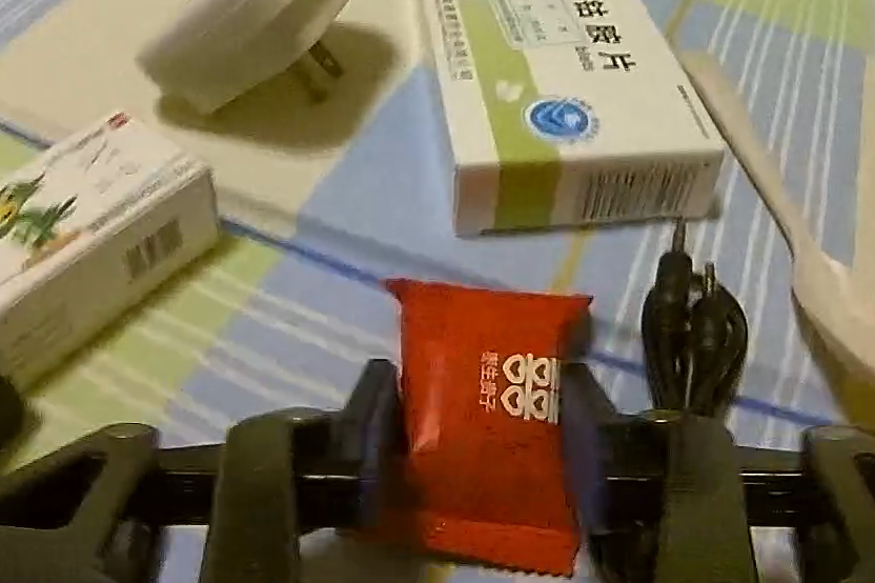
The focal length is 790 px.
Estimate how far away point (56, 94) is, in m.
0.23
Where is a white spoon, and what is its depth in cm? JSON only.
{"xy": [869, 319], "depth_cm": 17.4}
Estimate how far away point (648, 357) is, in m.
0.17
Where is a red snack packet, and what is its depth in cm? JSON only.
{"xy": [490, 361], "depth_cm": 13.4}
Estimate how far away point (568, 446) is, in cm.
11.8
